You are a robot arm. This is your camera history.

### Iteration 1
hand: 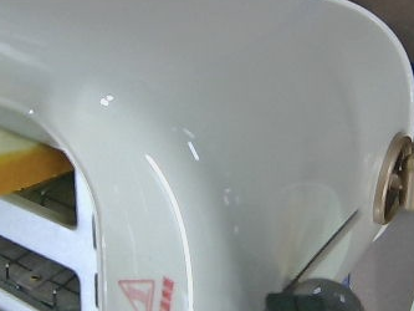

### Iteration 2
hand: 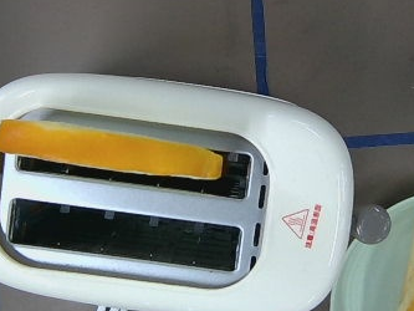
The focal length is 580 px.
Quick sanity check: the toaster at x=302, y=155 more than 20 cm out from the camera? Yes.
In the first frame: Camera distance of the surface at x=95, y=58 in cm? 16.2
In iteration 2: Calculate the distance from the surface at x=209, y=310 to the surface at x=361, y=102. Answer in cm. 22.9
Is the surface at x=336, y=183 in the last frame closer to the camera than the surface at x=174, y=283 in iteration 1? No.
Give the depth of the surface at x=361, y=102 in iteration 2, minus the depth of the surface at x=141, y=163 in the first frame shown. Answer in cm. 32.3
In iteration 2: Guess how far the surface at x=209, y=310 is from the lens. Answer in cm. 33.3
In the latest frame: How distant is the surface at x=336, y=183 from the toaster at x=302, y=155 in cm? 2.4
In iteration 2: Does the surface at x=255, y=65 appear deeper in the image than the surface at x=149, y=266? Yes.
